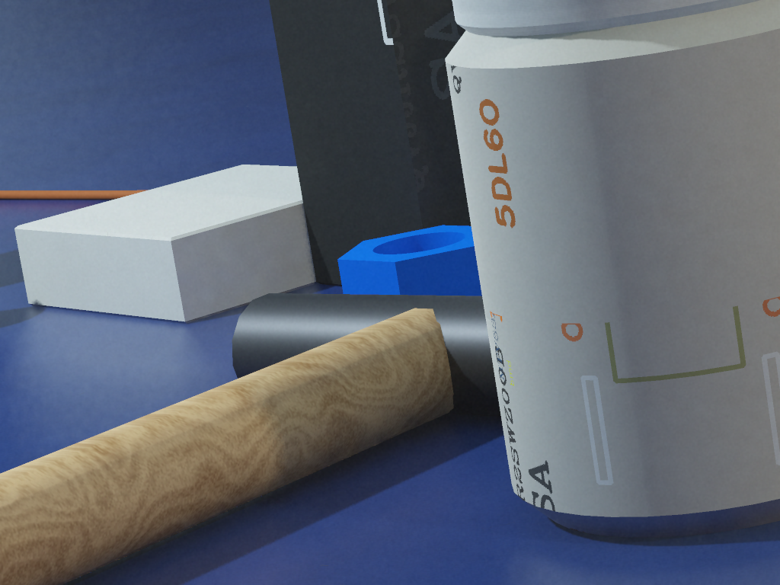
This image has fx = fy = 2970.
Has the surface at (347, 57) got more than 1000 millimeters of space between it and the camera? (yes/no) no
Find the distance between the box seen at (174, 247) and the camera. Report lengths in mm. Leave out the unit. 824
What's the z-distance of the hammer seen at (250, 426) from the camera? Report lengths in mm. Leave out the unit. 613
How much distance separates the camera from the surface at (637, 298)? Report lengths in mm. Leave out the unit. 540
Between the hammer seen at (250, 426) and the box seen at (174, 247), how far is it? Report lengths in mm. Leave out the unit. 217
